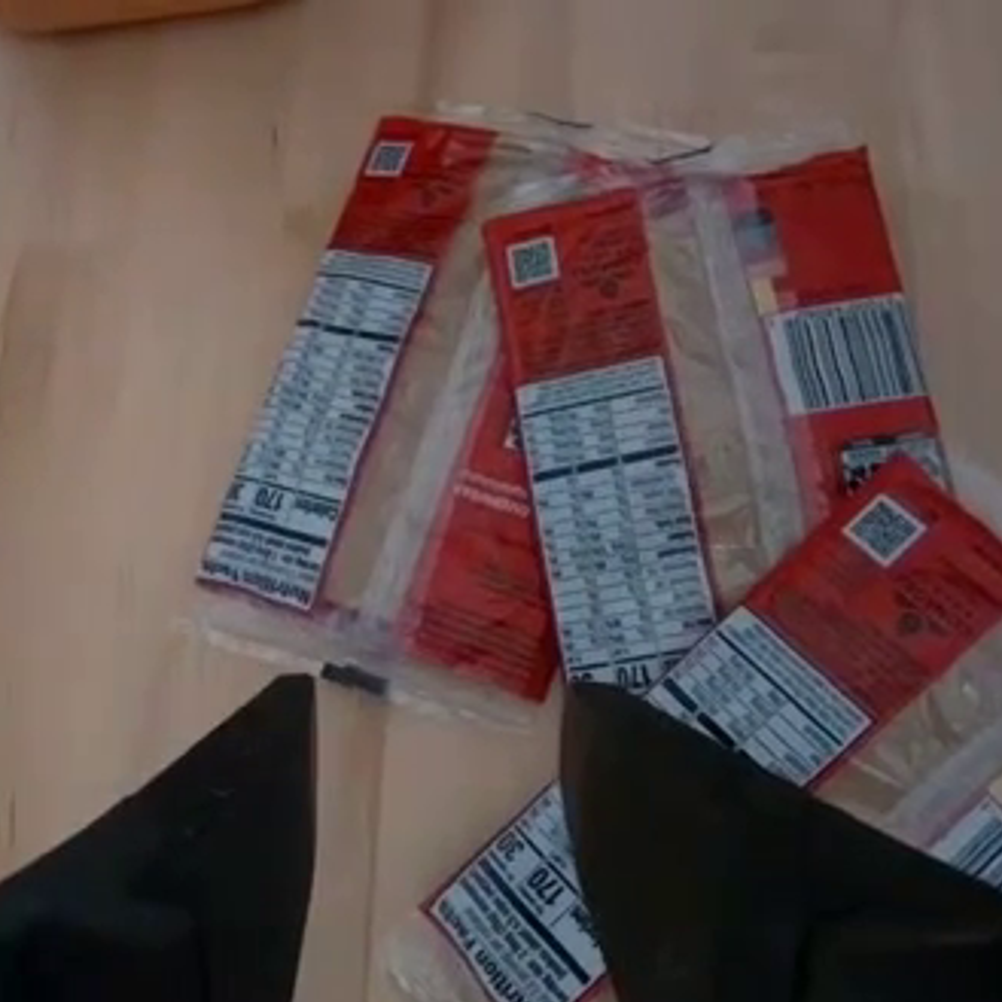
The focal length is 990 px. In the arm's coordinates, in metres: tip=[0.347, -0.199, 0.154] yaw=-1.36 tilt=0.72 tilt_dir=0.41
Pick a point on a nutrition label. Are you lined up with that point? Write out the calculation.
Nutrition label: at (266, 558)
Spot straight below the gripper: (505, 831)
Offset right in the image ≈ -0.061 m
Offset up in the image ≈ 0.074 m
Image right, in the arm's axes = (cos(yaw), sin(yaw)) = (cos(-1.36), sin(-1.36)) = (0.209, -0.978)
Image up, in the arm's axes = (-sin(yaw), cos(yaw)) = (0.978, 0.209)
Move = offset right × image right + offset up × image up = -0.061 × (0.209, -0.978) + 0.074 × (0.978, 0.209) = (0.060, 0.075) m
New position = tip + move = (0.347, -0.199) + (0.060, 0.075) = (0.407, -0.124) m
Length of the move = √(0.060² + 0.075²) = 0.096 m
Lined up (within 0.02 m)? 0.096 ≥ 0.02, so no
